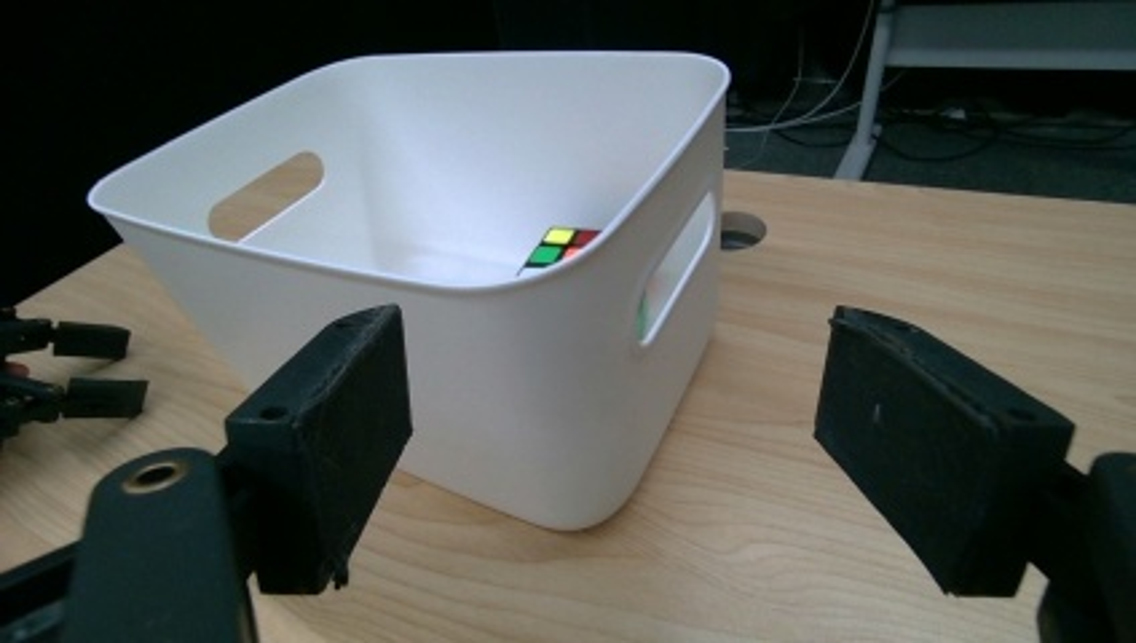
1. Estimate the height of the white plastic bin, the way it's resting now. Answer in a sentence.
The white plastic bin rises 5.9 inches from the table.
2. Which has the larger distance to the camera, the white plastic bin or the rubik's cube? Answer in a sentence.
Between the white plastic bin and the rubik's cube, the object deeper in the scene is the white plastic bin.
